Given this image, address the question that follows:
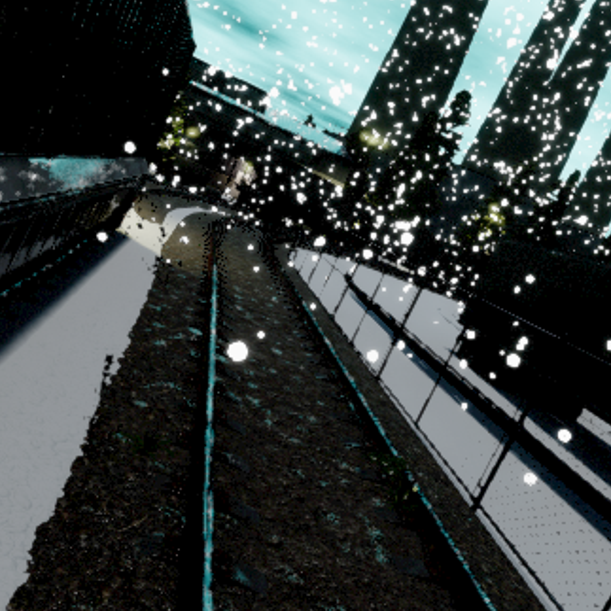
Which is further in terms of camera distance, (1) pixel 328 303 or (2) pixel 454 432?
(1) pixel 328 303

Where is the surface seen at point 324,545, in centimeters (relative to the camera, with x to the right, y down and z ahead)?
(13, 176, 445)

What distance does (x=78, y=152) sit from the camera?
5721mm

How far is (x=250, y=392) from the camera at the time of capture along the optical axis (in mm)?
6895

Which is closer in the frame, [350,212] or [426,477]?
[426,477]

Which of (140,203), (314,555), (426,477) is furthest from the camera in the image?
(140,203)

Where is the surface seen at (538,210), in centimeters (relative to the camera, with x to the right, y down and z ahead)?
(2524, -1030, 6638)

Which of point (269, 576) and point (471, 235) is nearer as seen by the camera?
point (269, 576)

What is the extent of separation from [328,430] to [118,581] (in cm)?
387

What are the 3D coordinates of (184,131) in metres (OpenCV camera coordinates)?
(-11.19, -16.00, 55.32)

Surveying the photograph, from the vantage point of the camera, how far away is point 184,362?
6.81m

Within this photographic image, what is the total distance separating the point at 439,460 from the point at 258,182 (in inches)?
1373

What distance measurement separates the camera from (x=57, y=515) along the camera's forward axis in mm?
3553

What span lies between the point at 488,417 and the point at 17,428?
10.5m

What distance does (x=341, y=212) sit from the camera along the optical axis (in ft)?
155

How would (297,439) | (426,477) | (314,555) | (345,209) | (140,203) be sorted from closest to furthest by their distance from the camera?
(314,555) → (297,439) → (426,477) → (140,203) → (345,209)

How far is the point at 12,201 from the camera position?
3.60 m

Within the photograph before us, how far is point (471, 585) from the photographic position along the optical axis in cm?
441

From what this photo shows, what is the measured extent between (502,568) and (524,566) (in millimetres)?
354

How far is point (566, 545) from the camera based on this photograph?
814 centimetres

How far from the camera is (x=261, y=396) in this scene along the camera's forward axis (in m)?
6.95

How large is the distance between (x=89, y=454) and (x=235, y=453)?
52.5 inches

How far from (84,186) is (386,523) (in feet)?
13.4
